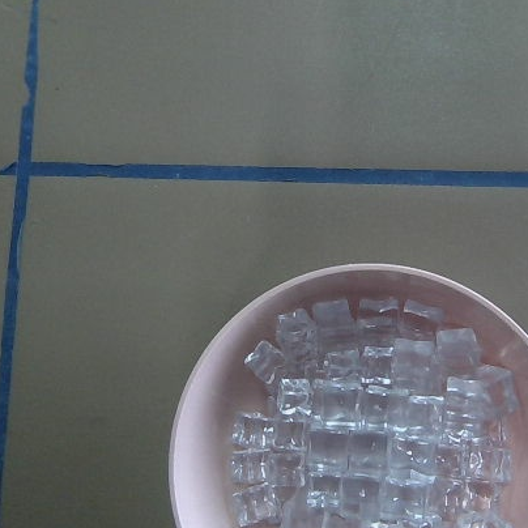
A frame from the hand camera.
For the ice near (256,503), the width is 0.024 m.
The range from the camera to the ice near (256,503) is 0.349 m.
